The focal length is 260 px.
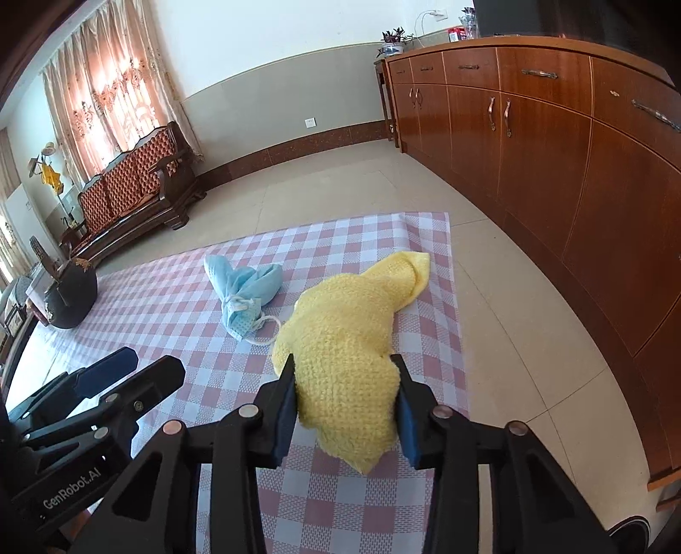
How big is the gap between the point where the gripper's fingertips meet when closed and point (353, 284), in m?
0.04

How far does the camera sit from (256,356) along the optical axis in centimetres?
17.0

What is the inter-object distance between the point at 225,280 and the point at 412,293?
134 mm

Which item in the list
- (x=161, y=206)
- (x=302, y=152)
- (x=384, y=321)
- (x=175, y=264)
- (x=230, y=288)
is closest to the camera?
(x=384, y=321)

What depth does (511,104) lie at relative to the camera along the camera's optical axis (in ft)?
1.75

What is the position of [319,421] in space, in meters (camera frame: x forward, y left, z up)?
(0.078, 0.008, -0.042)

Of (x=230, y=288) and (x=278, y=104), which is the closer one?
(x=230, y=288)

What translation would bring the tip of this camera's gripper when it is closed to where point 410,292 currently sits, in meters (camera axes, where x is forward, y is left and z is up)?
(0.027, -0.040, 0.037)

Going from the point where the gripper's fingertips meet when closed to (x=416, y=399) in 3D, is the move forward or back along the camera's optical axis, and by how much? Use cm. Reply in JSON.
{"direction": "back", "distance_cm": 5.0}

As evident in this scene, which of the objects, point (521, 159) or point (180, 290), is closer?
point (180, 290)

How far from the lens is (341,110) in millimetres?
1904

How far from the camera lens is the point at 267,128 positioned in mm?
1917

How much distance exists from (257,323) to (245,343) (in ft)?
0.07

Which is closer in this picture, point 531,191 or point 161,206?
point 531,191

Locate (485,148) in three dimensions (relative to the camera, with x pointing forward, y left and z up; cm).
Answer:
(79.1, -55.4, 56.2)

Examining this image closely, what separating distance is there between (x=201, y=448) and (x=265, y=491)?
71mm

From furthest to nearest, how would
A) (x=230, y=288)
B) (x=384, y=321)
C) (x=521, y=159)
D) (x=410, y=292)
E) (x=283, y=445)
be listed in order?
1. (x=521, y=159)
2. (x=230, y=288)
3. (x=410, y=292)
4. (x=384, y=321)
5. (x=283, y=445)

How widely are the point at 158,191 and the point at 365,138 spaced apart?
6.024ft

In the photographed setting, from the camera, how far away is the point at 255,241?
28.3cm

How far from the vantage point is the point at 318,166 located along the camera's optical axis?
1871 millimetres

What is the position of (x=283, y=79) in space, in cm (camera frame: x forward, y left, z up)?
(161.0, 50.6, 180.9)

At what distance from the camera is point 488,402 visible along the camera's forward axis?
1.642ft

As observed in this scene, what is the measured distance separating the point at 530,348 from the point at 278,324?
672mm

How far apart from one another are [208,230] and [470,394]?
164.7cm

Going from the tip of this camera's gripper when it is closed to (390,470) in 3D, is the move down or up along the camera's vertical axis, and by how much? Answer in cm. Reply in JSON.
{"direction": "down", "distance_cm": 4.8}

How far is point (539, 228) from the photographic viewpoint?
66.0 cm

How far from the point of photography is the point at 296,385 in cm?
9.0
